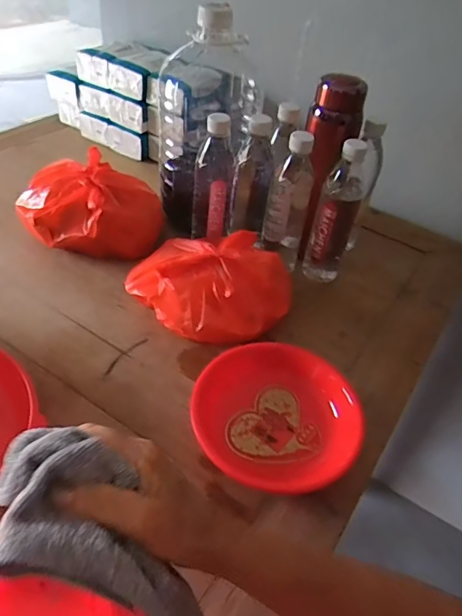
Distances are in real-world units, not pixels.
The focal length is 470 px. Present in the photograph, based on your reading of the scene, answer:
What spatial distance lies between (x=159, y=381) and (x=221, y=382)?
84 mm

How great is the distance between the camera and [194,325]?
623mm

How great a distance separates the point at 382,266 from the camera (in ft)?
2.649

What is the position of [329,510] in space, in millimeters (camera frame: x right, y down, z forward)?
(104, 213, 499)

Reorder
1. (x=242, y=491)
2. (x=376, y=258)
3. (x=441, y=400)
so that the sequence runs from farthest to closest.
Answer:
(x=441, y=400)
(x=376, y=258)
(x=242, y=491)

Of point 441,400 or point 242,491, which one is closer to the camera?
point 242,491

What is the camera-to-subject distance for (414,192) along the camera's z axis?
1.097 metres

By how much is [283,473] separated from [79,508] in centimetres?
27.0

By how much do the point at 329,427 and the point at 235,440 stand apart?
10.8 centimetres

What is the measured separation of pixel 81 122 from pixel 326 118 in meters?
0.612

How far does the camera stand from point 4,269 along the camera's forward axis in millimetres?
704

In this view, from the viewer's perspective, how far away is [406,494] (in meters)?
1.386

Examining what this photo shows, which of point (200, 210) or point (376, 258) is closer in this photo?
point (200, 210)

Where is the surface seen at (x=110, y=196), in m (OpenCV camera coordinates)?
(-0.178, -0.165, 0.699)

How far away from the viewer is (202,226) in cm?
73.9

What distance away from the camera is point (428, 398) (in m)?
1.180

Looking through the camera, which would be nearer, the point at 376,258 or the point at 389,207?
the point at 376,258

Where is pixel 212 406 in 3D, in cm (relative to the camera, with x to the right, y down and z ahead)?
(-2.1, 11.3, 54.1)

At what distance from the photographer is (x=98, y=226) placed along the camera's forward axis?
698 mm

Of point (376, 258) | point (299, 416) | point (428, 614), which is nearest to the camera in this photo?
point (428, 614)

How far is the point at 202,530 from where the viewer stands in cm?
28.9

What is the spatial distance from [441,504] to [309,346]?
3.175 ft

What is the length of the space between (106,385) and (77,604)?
35.8cm
